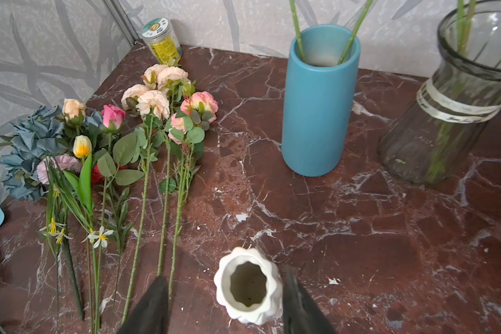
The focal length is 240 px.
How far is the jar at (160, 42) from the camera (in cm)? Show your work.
Real span ≈ 7.5 cm
Edge pixels: (149, 47), (176, 36)
Span in pixels = √((176 - 149)² + (47 - 36)²) = 29 px
Distance = focal length · real span / span in pixels = 240 · 7.5 / 29 = 62.1 cm
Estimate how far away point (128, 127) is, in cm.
58.8
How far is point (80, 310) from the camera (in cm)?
39.3
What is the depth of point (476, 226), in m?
0.326
